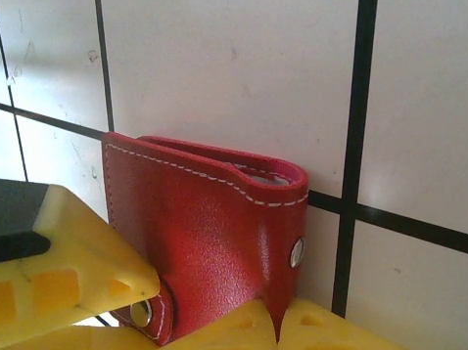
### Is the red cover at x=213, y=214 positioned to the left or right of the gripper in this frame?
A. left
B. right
A.

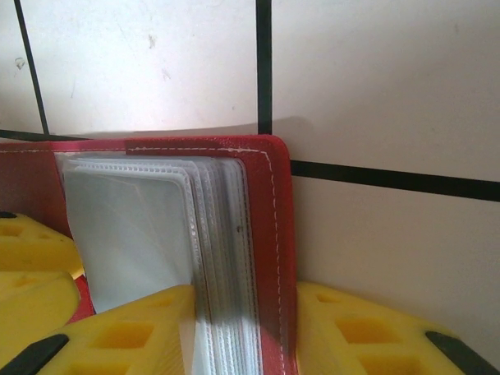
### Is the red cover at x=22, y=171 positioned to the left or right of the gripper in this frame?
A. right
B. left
B.

